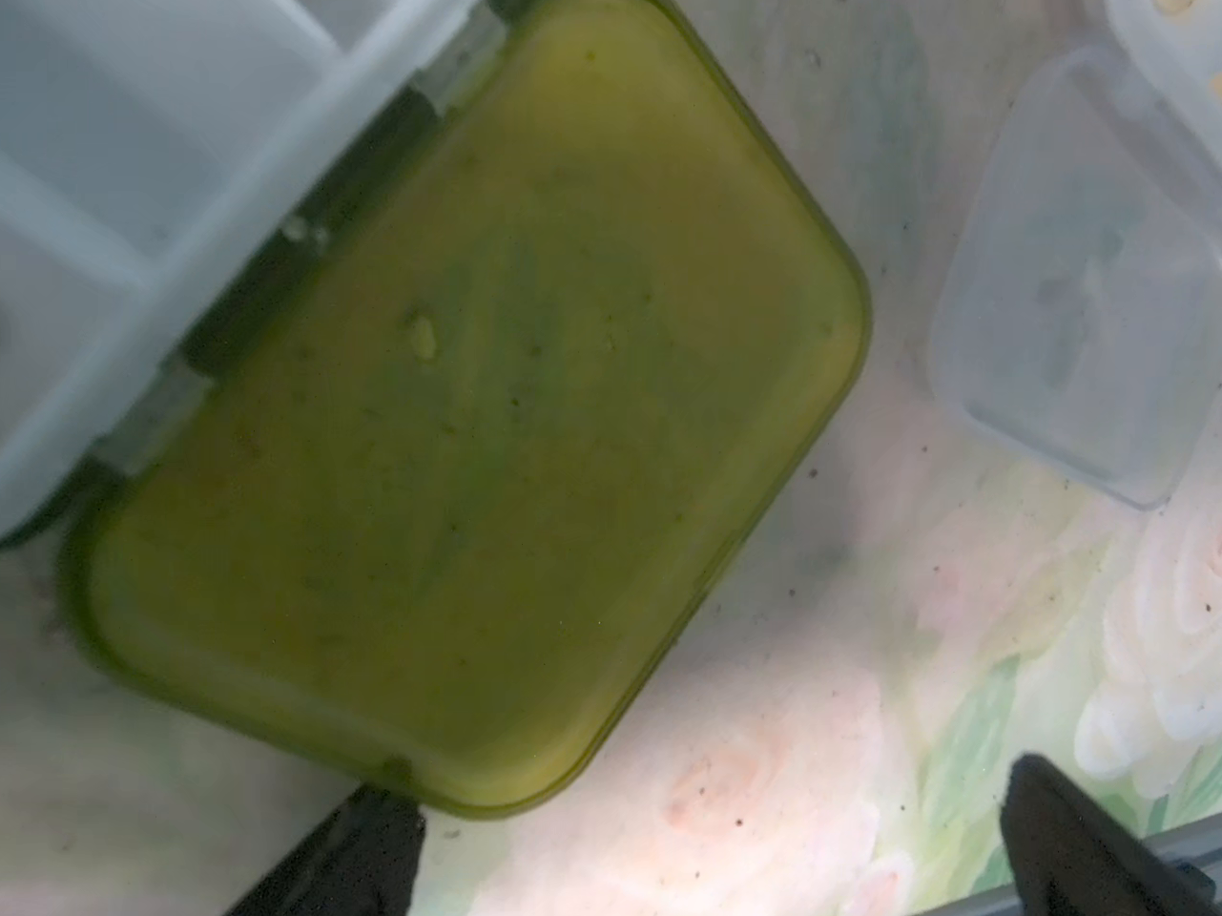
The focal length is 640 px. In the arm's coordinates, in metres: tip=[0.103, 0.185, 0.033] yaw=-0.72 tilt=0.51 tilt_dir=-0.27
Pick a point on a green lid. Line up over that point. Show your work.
Green lid: pixel (411, 556)
Spot straight below the gripper: (639, 690)
Gap right in the picture ≈ -0.035 m
Gap up in the picture ≈ 0.032 m
Picture right, in the arm's axes = (cos(yaw), sin(yaw)) = (cos(-0.72), sin(-0.72)) = (0.752, -0.659)
Picture up, in the arm's axes = (-sin(yaw), cos(yaw)) = (0.659, 0.752)
Move = gap right * picture right + gap up * picture up = -0.035 * (0.752, -0.659) + 0.032 * (0.659, 0.752) = (-0.005, 0.047) m
New position = tip + move = (0.103, 0.185) + (-0.005, 0.047) = (0.098, 0.232) m
Distance to move = sqrt((-0.005)^2 + 0.047^2) = 0.047 m
Already lined up (within 0.02 m)? 0.047 >= 0.02, so no
